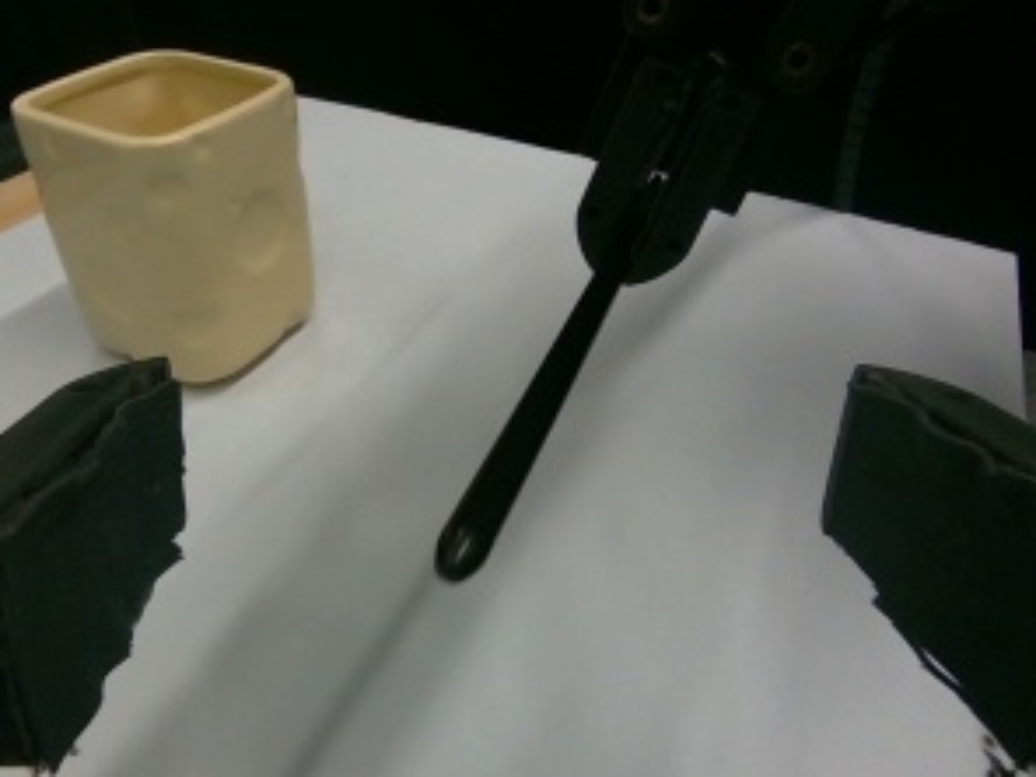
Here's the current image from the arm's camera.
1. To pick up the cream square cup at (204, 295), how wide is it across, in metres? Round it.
0.10
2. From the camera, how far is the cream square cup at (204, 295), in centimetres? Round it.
29
